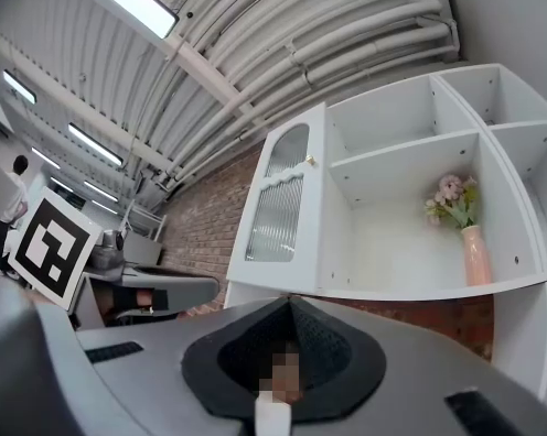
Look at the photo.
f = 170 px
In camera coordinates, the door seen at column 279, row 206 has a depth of 47.2 centimeters.
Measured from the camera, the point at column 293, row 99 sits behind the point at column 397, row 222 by 68.5 centimeters.
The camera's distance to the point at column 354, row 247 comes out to 51.8 centimeters.
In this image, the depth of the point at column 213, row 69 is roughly 125.5 centimeters.
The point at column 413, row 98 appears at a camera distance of 39.5 centimeters.
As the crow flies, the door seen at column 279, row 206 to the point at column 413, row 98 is 61.8 centimeters.
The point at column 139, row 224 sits 300.2 centimeters from the camera.
